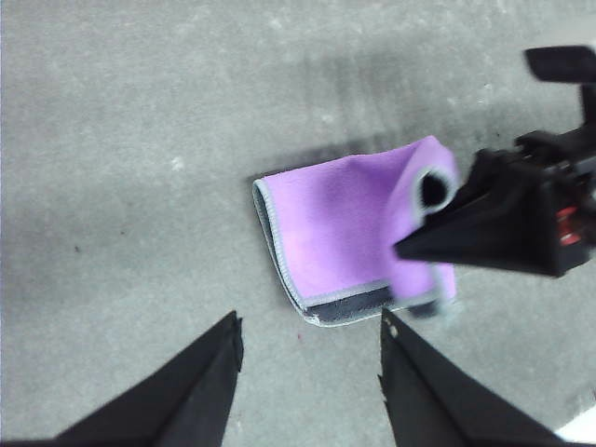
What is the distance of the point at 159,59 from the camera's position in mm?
318

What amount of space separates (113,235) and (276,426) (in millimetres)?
170

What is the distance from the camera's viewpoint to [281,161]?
0.331m

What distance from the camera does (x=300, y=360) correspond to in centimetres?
30.6

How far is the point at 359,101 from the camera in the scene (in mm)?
364

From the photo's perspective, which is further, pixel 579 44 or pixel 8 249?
pixel 8 249

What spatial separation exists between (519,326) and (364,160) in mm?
204

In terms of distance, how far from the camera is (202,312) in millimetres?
291

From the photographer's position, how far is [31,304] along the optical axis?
261 mm

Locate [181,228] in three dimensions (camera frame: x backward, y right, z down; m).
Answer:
(-0.298, -0.091, 0.004)

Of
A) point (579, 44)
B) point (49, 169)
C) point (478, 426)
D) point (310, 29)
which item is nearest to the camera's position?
point (478, 426)

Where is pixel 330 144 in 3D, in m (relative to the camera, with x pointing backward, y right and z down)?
(-0.346, 0.016, -0.064)

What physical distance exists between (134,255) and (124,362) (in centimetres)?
6.9

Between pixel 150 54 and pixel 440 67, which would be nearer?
pixel 150 54

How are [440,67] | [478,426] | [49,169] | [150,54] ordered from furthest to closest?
[440,67] → [150,54] → [49,169] → [478,426]

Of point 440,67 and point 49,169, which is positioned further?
point 440,67

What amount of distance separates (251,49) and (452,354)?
29.5cm

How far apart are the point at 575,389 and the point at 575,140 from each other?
0.270 m

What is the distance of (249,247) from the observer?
0.310 meters

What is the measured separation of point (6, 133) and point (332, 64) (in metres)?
0.246

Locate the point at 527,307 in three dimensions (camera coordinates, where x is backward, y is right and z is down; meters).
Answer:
(-0.377, 0.192, 0.075)

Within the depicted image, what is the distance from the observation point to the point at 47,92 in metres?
0.288

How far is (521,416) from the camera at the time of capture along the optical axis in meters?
0.076
